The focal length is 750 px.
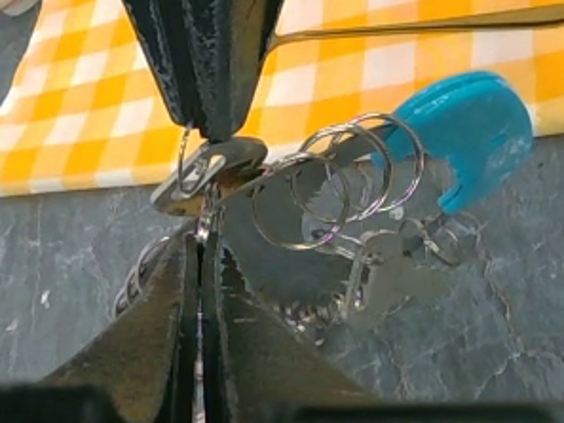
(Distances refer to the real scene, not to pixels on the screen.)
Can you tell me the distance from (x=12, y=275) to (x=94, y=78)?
0.442 feet

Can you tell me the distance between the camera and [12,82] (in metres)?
0.52

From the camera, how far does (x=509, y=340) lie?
283 mm

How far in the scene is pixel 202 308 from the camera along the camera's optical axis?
11.0cm

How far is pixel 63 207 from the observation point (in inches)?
17.01

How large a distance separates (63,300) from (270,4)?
0.999 feet

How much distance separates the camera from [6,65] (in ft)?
1.76

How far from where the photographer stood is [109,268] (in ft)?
1.29

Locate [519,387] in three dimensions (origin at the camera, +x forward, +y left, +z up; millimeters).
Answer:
(274, -83, -62)

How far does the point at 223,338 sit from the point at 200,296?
0.02 m

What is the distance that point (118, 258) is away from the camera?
39.3cm

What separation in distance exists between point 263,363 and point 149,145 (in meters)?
0.33

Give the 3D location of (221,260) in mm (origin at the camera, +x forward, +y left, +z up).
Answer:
(134, 11, -9)

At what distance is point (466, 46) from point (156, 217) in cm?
17.6

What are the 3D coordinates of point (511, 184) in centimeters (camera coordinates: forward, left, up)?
(30.8, -9.1, 1.1)

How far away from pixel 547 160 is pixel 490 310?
0.214 feet

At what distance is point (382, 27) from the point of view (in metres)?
0.37

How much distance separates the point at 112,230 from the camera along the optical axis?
15.93 inches
